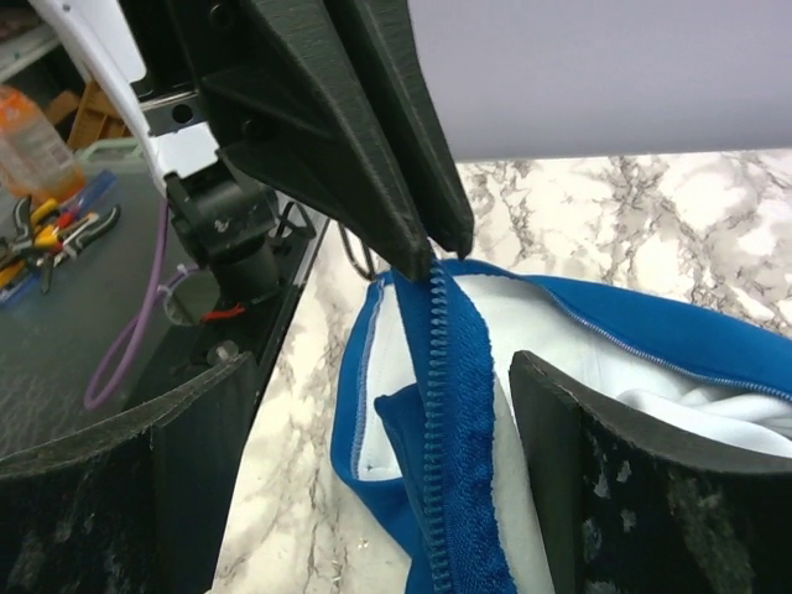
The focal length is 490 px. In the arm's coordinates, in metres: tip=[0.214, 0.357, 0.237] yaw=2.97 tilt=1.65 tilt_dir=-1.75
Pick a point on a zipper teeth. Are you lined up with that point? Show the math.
Zipper teeth: pixel (438, 334)
Going straight down, the gripper lands at: (431, 576)
Error right in the image ≈ 0.019 m
Error up in the image ≈ -0.018 m (measured parallel to the ground, though from here the point appears above the landing spot)
Image right, in the arm's axes = (cos(yaw), sin(yaw)) = (cos(2.97), sin(2.97)) = (-0.985, 0.171)
Image up, in the arm's axes = (-sin(yaw), cos(yaw)) = (-0.171, -0.985)
Move = error right × image right + error up × image up = 0.019 × (-0.985, 0.171) + (-0.018) × (-0.171, -0.985) = (-0.016, 0.021) m
Goal = tip + move = (0.214, 0.357) + (-0.016, 0.021) = (0.198, 0.378) m
Distance to move = √((-0.016)² + 0.021²) = 0.026 m
Lined up (within 0.02 m)? 0.026 ≥ 0.02, so no
